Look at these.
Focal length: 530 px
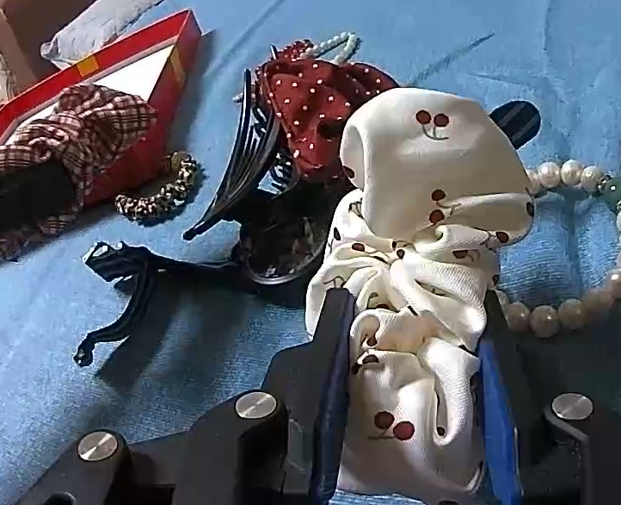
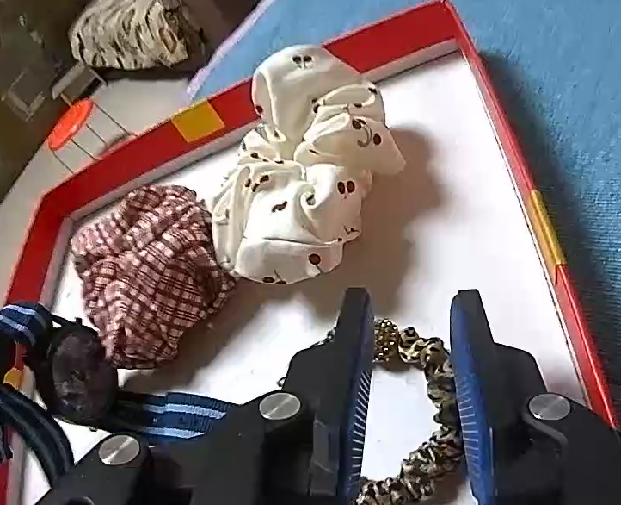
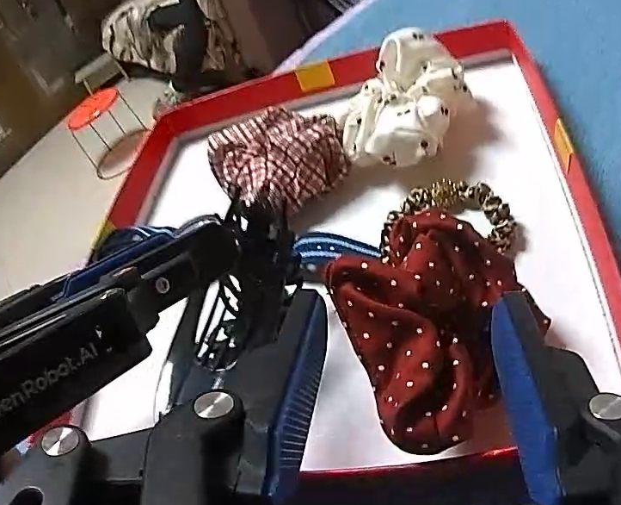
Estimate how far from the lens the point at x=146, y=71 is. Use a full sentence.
From the viewpoint of this photo, the point at x=146, y=71 is 301.1 centimeters away.
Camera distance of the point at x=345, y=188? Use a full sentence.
From where the picture was taken, the point at x=345, y=188 is about 28.6 centimeters away.
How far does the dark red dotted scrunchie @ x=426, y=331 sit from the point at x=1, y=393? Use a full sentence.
The point at x=1, y=393 and the dark red dotted scrunchie @ x=426, y=331 sit about 12.0 centimeters from each other.
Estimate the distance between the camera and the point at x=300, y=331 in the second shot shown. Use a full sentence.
The camera sees the point at x=300, y=331 in the second shot shown at a depth of 17.4 centimeters.
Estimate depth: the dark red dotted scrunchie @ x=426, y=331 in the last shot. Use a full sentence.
The dark red dotted scrunchie @ x=426, y=331 in the last shot has a depth from the camera of 15.8 centimeters.
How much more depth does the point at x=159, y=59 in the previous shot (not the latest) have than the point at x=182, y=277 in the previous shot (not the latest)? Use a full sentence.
The offset in depth of the point at x=159, y=59 in the previous shot (not the latest) relative to the point at x=182, y=277 in the previous shot (not the latest) is 197.7 centimeters.
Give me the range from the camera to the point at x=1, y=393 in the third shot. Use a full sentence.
Along the camera's viewing axis, the point at x=1, y=393 in the third shot is 10.4 centimeters out.
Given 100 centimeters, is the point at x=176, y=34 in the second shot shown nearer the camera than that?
no
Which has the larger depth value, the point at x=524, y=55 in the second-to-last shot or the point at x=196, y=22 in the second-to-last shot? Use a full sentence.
Of the point at x=524, y=55 in the second-to-last shot and the point at x=196, y=22 in the second-to-last shot, the one sitting further away is the point at x=196, y=22 in the second-to-last shot.
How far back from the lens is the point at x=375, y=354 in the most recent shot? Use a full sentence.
The photo places the point at x=375, y=354 in the most recent shot at a depth of 16.2 centimeters.
